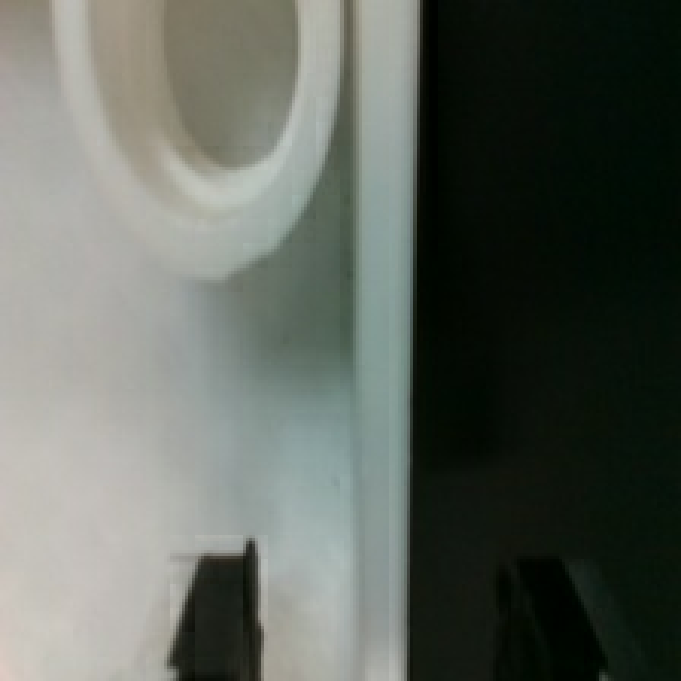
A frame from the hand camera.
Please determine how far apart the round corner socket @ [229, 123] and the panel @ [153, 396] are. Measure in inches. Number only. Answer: 1.3
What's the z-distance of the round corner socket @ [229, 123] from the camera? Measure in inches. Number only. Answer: 3.3
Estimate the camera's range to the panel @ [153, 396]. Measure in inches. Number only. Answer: 3.6
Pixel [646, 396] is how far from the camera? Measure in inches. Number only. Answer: 3.9
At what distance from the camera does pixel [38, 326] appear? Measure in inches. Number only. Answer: 3.5
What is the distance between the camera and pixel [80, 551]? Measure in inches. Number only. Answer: 3.8
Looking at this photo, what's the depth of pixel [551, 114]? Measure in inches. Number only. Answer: 3.5
